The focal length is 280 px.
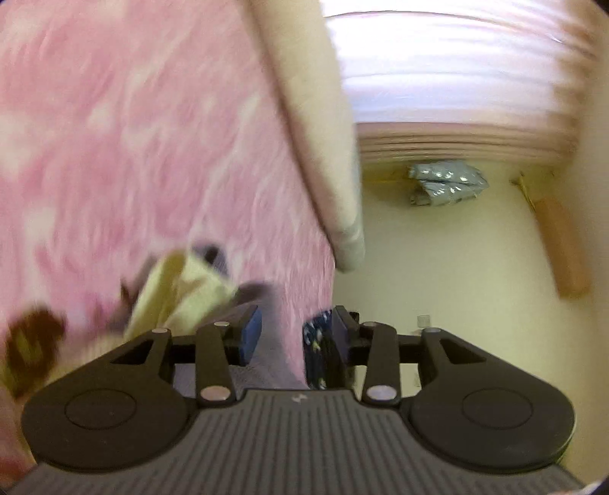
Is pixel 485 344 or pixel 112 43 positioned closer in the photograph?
pixel 112 43

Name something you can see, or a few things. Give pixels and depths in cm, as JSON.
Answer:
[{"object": "pink blanket", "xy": [133, 152], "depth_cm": 20.7}]

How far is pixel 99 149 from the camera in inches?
6.64

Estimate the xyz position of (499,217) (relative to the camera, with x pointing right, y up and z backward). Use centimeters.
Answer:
(169.2, 18.4, -194.5)

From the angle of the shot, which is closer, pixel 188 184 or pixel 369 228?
pixel 188 184

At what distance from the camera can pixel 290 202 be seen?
2.195 ft

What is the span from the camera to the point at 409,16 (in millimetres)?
1187

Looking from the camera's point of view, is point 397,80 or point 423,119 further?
point 423,119

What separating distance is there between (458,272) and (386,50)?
1626mm

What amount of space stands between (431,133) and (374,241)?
3.156 ft

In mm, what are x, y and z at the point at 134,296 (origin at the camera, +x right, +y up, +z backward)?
(-136, -47, -200)

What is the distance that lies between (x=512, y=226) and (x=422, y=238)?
85.0 centimetres

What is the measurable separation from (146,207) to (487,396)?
10.27 inches

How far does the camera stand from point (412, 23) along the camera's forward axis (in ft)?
4.025

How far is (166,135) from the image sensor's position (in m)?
0.250

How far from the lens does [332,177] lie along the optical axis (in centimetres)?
78.5

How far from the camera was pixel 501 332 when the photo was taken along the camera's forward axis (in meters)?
1.511

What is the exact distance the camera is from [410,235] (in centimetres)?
210.1
